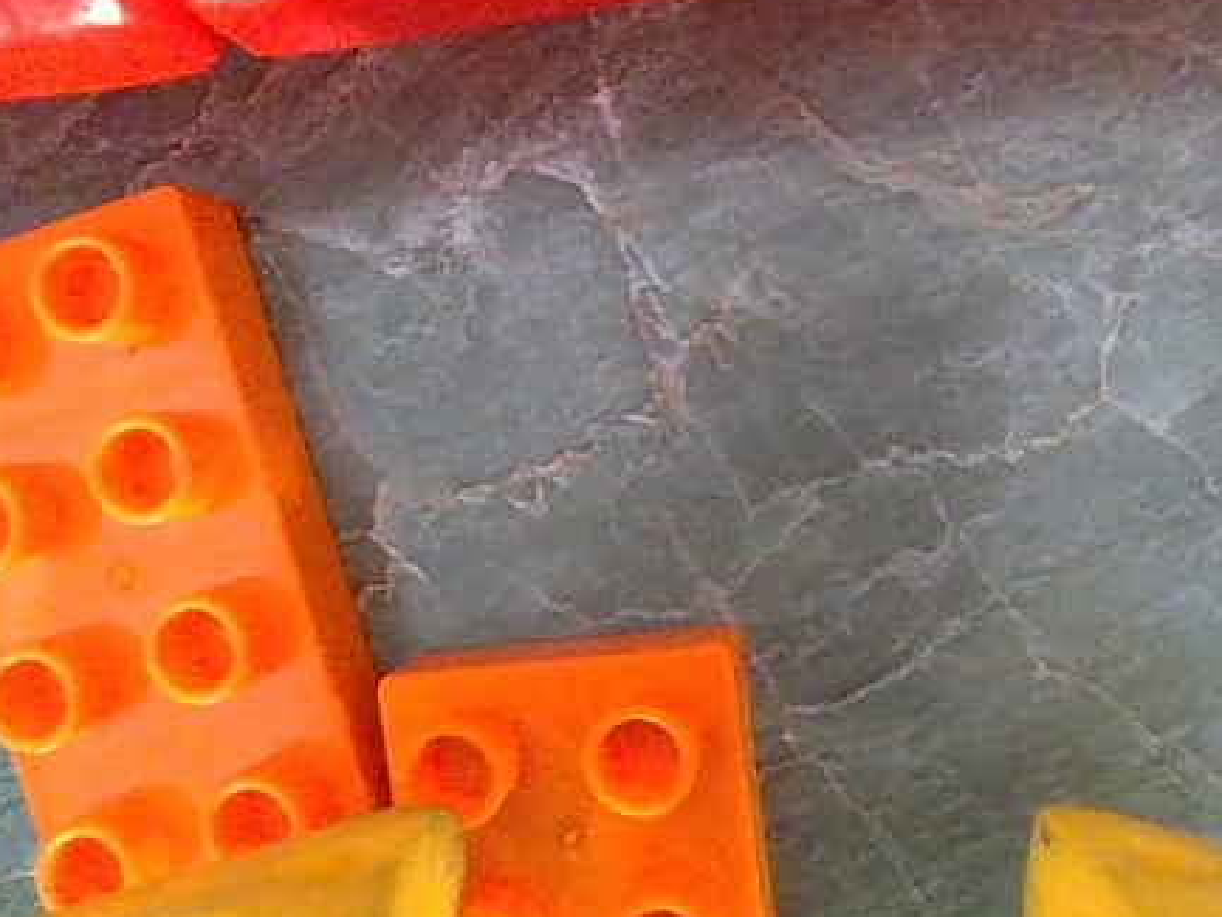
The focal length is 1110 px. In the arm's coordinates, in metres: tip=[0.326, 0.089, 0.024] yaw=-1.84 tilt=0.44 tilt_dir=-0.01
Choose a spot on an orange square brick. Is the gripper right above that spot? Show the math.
Orange square brick: pixel (594, 808)
Spot straight below the gripper: (753, 848)
Gap right in the image ≈ -0.014 m
Gap up in the image ≈ 0.003 m
Image right, in the arm's axes = (cos(yaw), sin(yaw)) = (cos(-1.84), sin(-1.84)) = (-0.266, -0.964)
Image up, in the arm's axes = (-sin(yaw), cos(yaw)) = (0.964, -0.266)
Move = gap right × image right + gap up × image up = -0.014 × (-0.266, -0.964) + 0.003 × (0.964, -0.266) = (0.007, 0.013) m
Goal = tip + move = (0.326, 0.089) + (0.007, 0.013) = (0.333, 0.102) m
Length of the move = √(0.007² + 0.013²) = 0.015 m
Lined up (within 0.02 m)? 0.015 < 0.02, so yes
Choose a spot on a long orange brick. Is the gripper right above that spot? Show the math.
Long orange brick: pixel (114, 540)
Spot straight below the gripper: (753, 848)
Gap right in the image ≈ -0.057 m
Gap up in the image ≈ 0.027 m
Image right, in the arm's axes = (cos(yaw), sin(yaw)) = (cos(-1.84), sin(-1.84)) = (-0.266, -0.964)
Image up, in the arm's axes = (-sin(yaw), cos(yaw)) = (0.964, -0.266)
Move = gap right × image right + gap up × image up = -0.057 × (-0.266, -0.964) + 0.027 × (0.964, -0.266) = (0.041, 0.048) m
Goal = tip + move = (0.326, 0.089) + (0.041, 0.048) = (0.367, 0.137) m
Length of the move = √(0.041² + 0.048²) = 0.063 m
Lined up (within 0.02 m)? 0.063 ≥ 0.02, so no
